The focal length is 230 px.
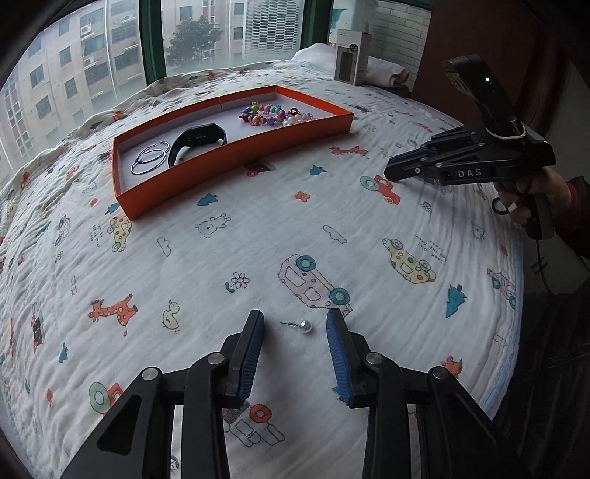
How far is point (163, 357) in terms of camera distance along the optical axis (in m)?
0.110

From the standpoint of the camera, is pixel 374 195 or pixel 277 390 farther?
pixel 374 195

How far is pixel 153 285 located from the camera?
0.136 metres

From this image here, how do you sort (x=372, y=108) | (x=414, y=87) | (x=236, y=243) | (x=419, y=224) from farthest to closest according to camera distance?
(x=414, y=87)
(x=372, y=108)
(x=419, y=224)
(x=236, y=243)

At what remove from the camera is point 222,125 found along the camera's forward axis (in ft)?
0.915

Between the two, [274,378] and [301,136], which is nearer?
[274,378]

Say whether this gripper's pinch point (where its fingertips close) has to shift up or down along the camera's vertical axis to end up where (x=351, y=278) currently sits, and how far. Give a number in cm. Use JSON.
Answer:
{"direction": "up", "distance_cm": 2.0}

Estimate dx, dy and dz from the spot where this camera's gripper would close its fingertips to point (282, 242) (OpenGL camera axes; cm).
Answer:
(-0.9, 4.5, -3.3)

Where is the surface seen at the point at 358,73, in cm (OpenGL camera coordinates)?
(17.5, 51.3, -46.2)

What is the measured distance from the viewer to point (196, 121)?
290 mm

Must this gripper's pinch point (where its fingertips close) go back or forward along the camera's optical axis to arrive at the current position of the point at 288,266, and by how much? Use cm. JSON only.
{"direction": "forward", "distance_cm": 2.2}

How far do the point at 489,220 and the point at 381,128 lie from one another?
0.222 metres

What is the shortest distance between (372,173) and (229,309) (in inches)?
7.71

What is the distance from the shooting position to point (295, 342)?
0.404ft

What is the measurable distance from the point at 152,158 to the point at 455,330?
36.0cm

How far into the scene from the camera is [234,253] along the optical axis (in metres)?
0.156

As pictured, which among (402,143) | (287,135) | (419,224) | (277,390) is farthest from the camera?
(402,143)

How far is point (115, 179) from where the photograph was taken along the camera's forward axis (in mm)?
164

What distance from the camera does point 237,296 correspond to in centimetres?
13.8

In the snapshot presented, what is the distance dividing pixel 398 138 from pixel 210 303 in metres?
0.342

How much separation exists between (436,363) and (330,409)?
0.072 meters

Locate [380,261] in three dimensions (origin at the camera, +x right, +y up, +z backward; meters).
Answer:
(0.062, -0.004, -0.158)

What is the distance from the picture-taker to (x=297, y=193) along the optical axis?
19.6 centimetres

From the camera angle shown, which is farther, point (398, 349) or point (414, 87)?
point (414, 87)

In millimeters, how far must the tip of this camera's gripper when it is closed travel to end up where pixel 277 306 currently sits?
13

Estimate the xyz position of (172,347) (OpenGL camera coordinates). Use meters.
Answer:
(-0.075, -0.055, -0.114)

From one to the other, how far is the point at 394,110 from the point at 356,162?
0.987 ft
